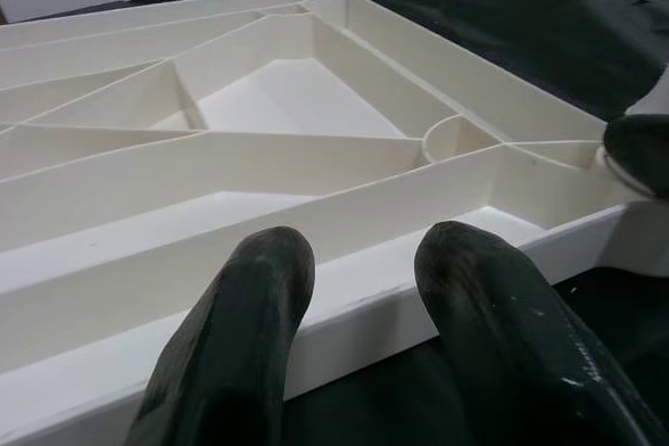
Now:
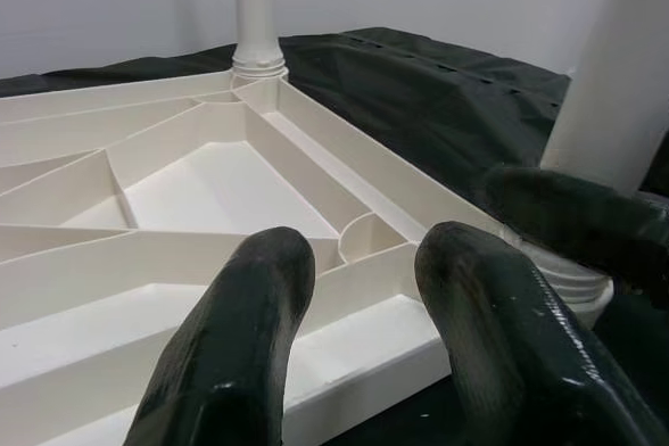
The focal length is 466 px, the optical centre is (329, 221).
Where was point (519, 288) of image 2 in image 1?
on the gripper
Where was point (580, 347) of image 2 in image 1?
on the gripper
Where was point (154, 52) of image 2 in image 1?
out of view
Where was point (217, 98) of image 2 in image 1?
[285, 12]
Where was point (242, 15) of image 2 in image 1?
out of view
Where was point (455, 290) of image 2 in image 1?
on the gripper
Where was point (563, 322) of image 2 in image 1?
on the gripper
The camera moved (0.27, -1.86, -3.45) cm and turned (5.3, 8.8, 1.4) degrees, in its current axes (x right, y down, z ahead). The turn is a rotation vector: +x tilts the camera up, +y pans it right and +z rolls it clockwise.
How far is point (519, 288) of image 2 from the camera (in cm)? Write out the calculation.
Match in image 1: it moves with the camera, so can't triangulate
Depth by eye ~ 6.7 cm
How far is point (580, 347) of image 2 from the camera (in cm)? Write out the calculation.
Match in image 1: it moves with the camera, so can't triangulate
Depth by eye ~ 5.9 cm
